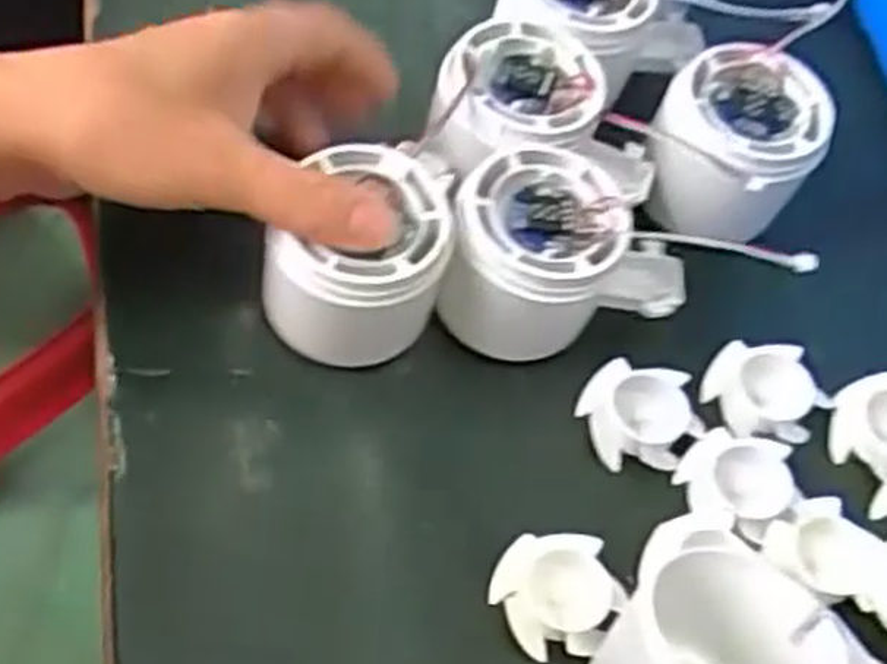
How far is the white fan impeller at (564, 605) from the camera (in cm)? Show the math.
Opposite edges: (486, 597), (626, 597)
Real span ~ 4.4 cm
Span in pixels = 626 - 486 = 140 px
Focal length ~ 1060 px
Depth = focal length * real span / span in pixels = 1060 * 4.4 / 140 = 33.3 cm
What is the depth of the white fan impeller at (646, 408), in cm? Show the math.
Opposite edges: (574, 415), (696, 415)
Real span ~ 4.3 cm
Span in pixels = 696 - 574 = 122 px
Depth = focal length * real span / span in pixels = 1060 * 4.3 / 122 = 37.4 cm
